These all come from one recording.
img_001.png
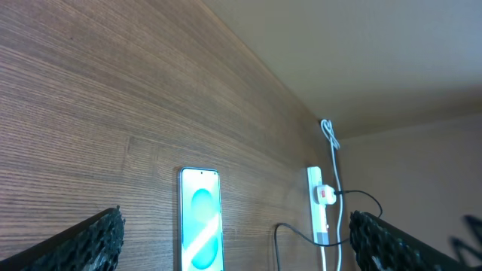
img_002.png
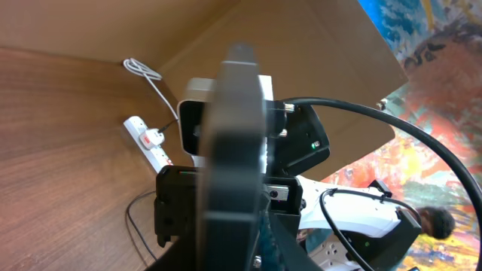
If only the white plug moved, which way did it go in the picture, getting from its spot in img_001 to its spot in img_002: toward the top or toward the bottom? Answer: toward the top
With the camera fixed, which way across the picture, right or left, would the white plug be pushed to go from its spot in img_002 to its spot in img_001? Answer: right
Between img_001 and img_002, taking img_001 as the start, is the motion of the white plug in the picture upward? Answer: yes
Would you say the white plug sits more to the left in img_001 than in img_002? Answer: no
